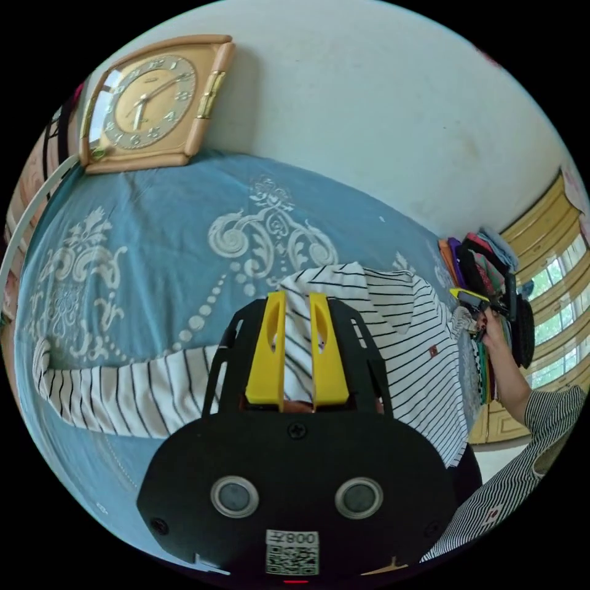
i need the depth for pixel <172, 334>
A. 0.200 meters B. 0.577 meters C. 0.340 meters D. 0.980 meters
A
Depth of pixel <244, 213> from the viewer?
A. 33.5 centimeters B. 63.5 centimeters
A
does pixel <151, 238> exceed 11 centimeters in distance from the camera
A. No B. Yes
B
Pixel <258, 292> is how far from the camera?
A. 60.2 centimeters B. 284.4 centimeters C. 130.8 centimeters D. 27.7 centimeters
D
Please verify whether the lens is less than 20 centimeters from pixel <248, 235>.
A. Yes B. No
B
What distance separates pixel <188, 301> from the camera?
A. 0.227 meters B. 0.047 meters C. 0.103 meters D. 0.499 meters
A
